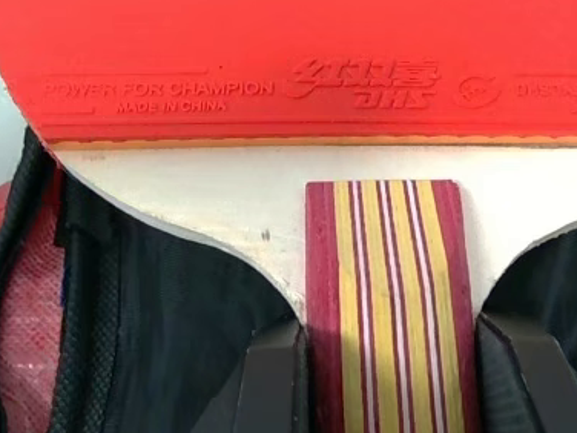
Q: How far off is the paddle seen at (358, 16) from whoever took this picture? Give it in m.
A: Maybe 0.110 m.
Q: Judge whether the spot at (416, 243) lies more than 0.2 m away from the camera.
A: no
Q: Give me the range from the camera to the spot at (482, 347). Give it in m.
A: Estimated at 0.081 m.
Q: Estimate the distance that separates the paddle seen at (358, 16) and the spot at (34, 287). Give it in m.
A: Around 0.083 m.
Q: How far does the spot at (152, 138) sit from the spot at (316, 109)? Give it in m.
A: roughly 0.029 m
